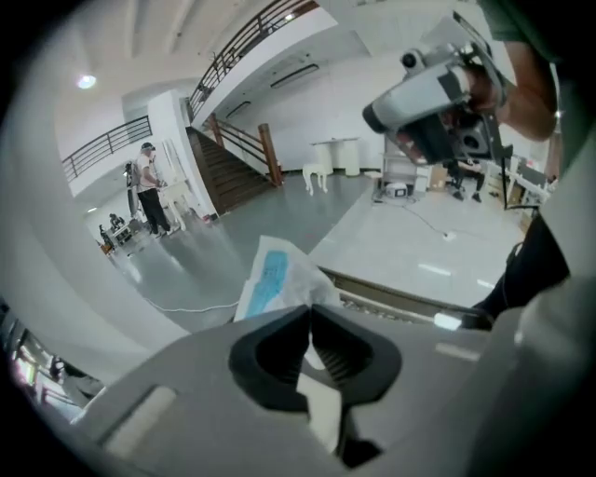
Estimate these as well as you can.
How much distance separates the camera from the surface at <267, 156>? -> about 2.56 meters
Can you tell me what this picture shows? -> A wide-angle view past a black-tipped gripper shows a white and blue packet, with a large white-walled room behind it containing a staircase and several people, one of them holding a grey device close by.
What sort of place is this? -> A large indoor workspace or lab
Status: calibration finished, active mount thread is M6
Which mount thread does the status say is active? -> M6
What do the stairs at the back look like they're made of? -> Dark brown wood, it seems
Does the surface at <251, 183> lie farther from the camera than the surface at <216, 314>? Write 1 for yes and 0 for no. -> 1
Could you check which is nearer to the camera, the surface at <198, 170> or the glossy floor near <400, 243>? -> the glossy floor near <400, 243>
